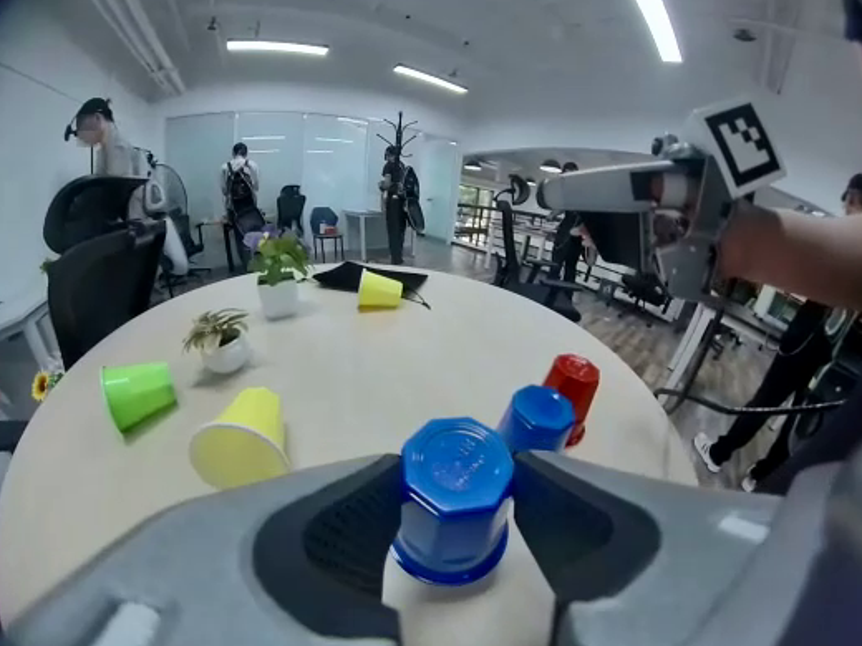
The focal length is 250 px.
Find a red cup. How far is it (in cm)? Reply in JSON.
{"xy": [576, 376], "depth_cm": 21.4}
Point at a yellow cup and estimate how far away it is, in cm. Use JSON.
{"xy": [380, 290], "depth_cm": 44.4}
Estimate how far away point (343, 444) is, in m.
0.21
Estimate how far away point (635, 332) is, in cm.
250.5
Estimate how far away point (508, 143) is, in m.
3.95
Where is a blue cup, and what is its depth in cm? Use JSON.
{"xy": [537, 419], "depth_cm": 16.1}
